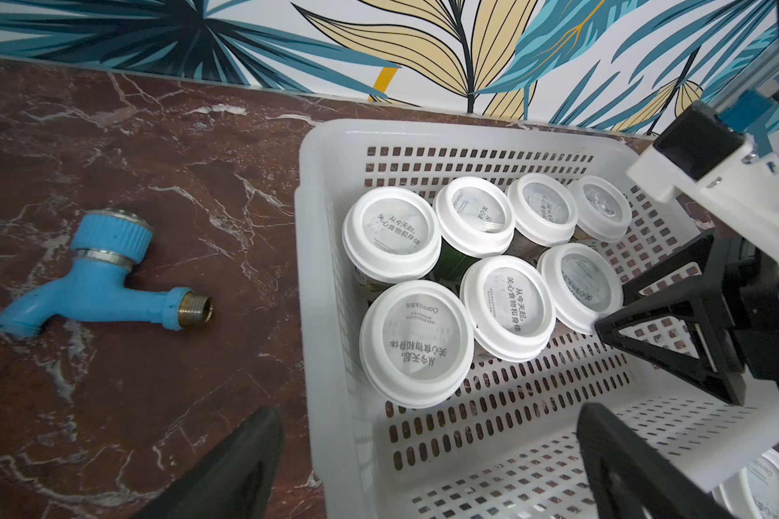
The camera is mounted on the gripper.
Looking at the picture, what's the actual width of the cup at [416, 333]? Best guess: 6.8 cm.
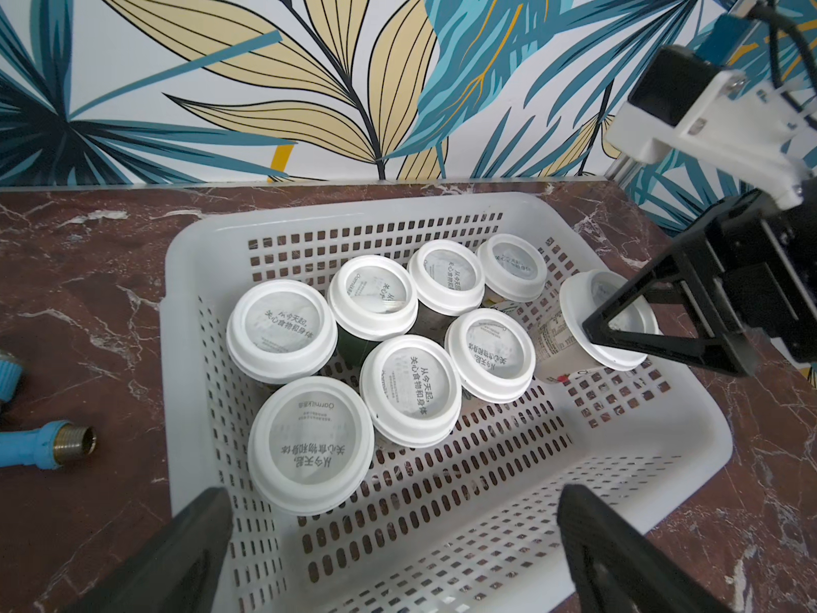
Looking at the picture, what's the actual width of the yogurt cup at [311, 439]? Best guess: 6.9 cm.
